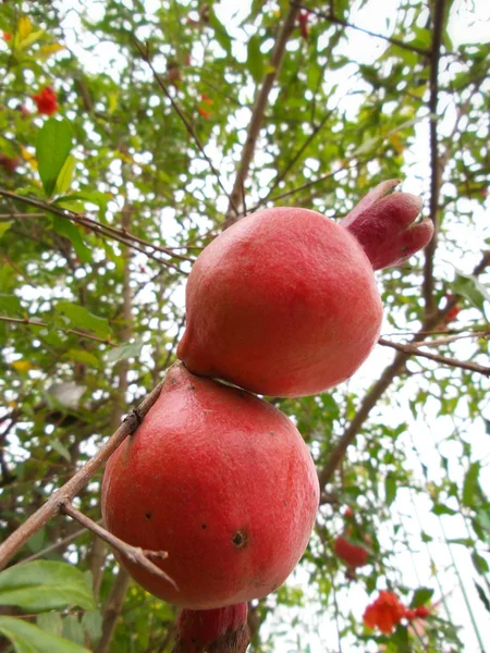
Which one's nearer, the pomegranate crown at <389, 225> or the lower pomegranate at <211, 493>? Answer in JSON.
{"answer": "lower pomegranate"}
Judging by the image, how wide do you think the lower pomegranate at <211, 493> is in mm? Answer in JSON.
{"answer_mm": 83}
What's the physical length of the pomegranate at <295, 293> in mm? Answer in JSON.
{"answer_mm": 102}
